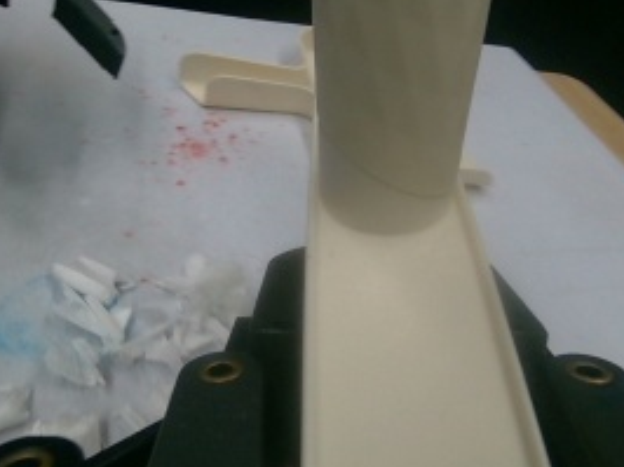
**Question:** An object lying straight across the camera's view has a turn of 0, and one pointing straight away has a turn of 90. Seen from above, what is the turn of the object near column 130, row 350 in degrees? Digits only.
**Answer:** 53

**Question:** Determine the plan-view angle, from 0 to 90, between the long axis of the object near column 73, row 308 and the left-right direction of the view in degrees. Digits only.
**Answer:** 37

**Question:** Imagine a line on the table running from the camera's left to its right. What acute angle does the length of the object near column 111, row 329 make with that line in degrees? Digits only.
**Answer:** 57

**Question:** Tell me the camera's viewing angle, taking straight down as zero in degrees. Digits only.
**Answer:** 48

